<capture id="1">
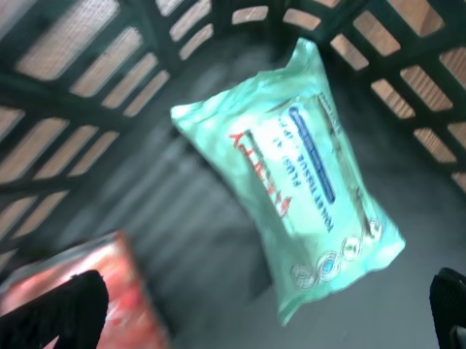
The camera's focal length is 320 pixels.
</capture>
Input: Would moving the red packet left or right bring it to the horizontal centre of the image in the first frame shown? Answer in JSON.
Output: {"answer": "right"}
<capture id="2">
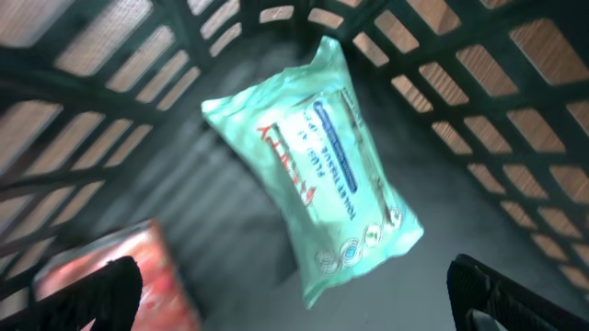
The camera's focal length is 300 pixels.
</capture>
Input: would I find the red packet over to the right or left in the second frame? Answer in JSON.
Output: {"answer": "left"}
